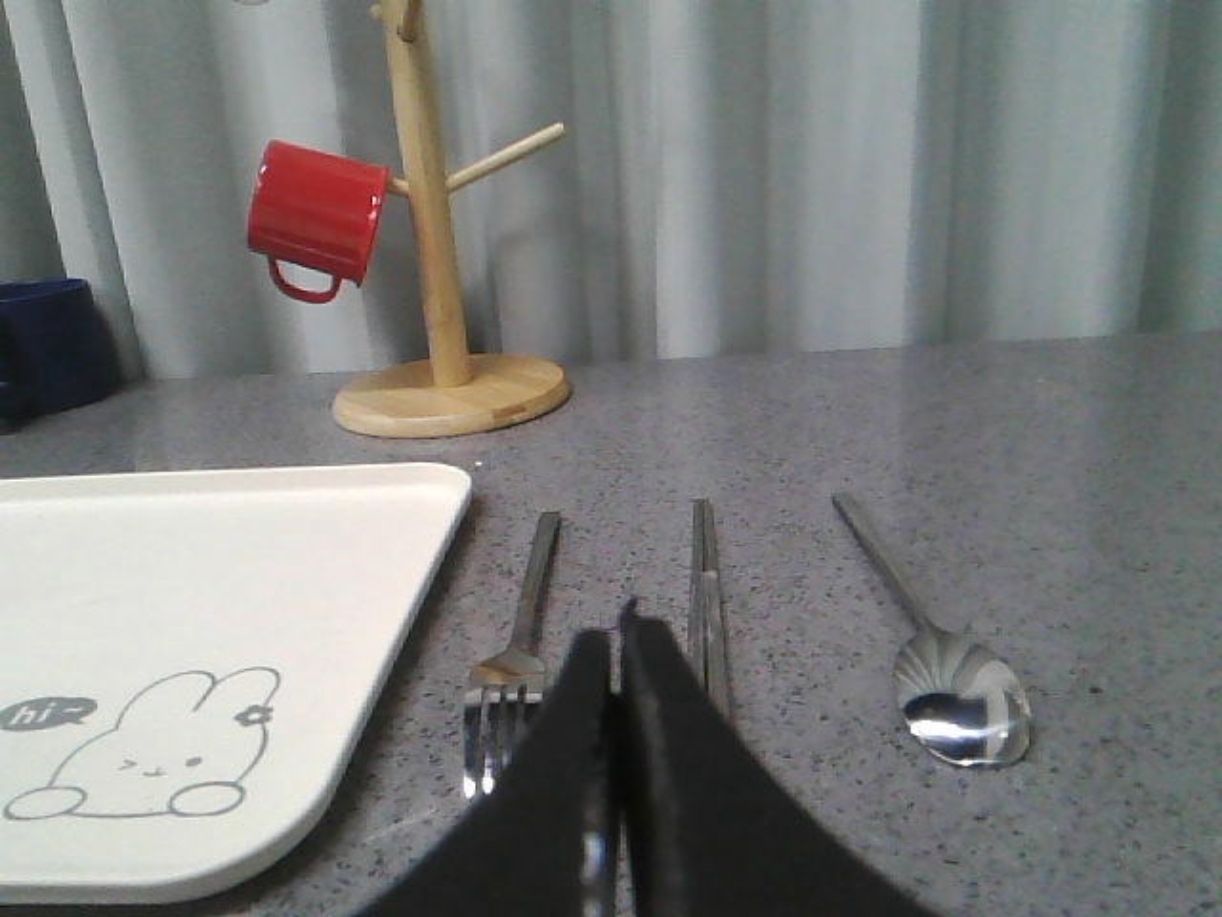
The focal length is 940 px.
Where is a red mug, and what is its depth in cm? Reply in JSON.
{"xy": [316, 205], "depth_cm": 52.0}
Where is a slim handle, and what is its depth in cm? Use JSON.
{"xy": [846, 505], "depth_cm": 41.8}
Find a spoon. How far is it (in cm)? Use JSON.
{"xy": [961, 698], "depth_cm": 27.5}
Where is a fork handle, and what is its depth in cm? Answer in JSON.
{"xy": [548, 520], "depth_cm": 42.4}
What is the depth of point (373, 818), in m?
0.254
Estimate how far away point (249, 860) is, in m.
0.225
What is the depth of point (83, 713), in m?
0.305
